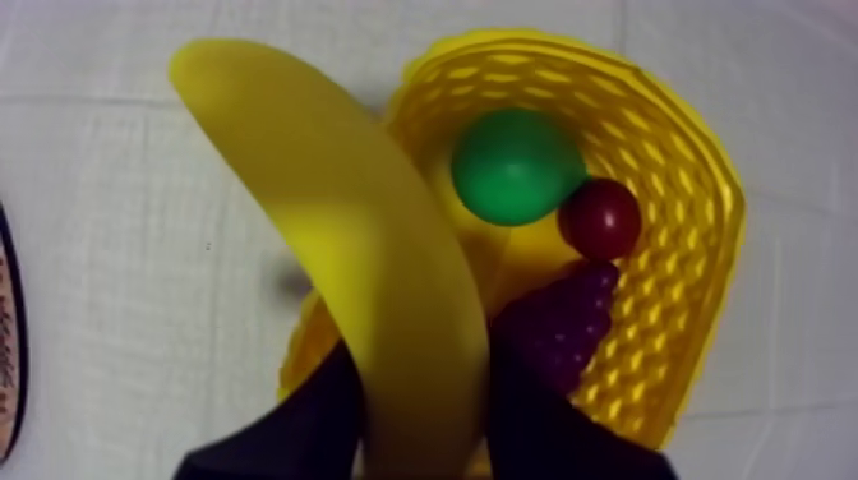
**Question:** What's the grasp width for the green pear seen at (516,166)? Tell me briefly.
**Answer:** Around 0.066 metres, I'd say.

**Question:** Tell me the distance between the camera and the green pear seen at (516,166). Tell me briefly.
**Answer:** Somewhere near 0.239 metres.

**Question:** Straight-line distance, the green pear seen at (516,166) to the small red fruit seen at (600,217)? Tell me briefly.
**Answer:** That's roughly 0.059 metres.

